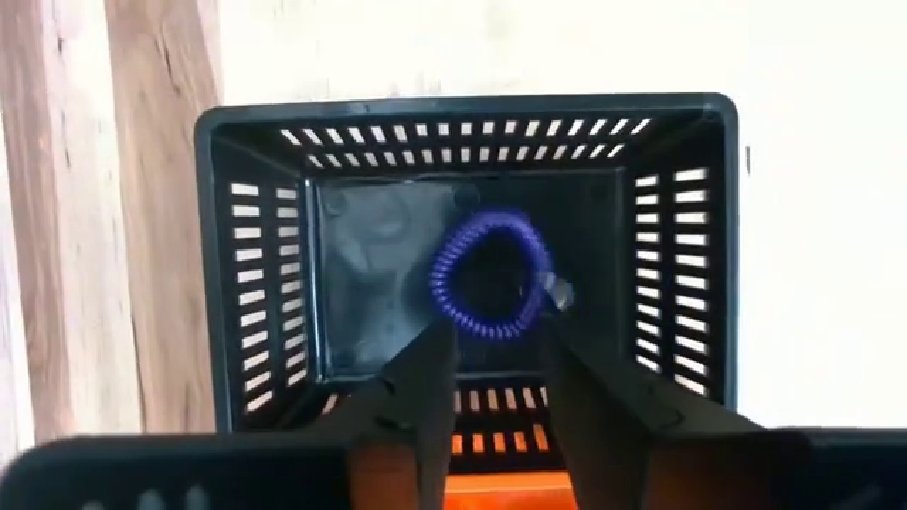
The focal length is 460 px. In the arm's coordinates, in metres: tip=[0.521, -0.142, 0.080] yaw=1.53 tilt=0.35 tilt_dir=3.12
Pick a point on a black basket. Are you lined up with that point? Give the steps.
Black basket: pixel (255, 269)
Spot straight below the gripper: (487, 302)
Error right in the image ~ -0.080 m
Error up in the image ~ 0.014 m
Image right, in the arm's axes = (cos(yaw), sin(yaw)) = (cos(1.53), sin(1.53)) = (0.041, 0.999)
Image up, in the arm's axes = (-sin(yaw), cos(yaw)) = (-0.999, 0.041)
Move = error right * image right + error up * image up = -0.080 * (0.041, 0.999) + 0.014 * (-0.999, 0.041) = (-0.017, -0.079) m
Target = tip + move = (0.521, -0.142) + (-0.017, -0.079) = (0.504, -0.221) m
Distance to move = sqrt((-0.017)**2 + (-0.079)**2) = 0.081 m
Lined up (within 0.02 m)? 0.081 >= 0.02, so no
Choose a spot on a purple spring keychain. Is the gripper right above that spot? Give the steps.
Purple spring keychain: pixel (491, 276)
Spot straight below the gripper: (487, 302)
Error right in the image ~ 0.002 m
Error up in the image ~ 0.010 m
Image right, in the arm's axes = (cos(yaw), sin(yaw)) = (cos(1.53), sin(1.53)) = (0.041, 0.999)
Image up, in the arm's axes = (-sin(yaw), cos(yaw)) = (-0.999, 0.041)
Move = error right * image right + error up * image up = 0.002 * (0.041, 0.999) + 0.010 * (-0.999, 0.041) = (-0.010, 0.002) m
Target = tip + move = (0.521, -0.142) + (-0.010, 0.002) = (0.511, -0.140) m
Distance to move = sqrt((-0.010)**2 + 0.002**2) = 0.010 m
Lined up (within 0.02 m)? 0.010 < 0.02, so yes
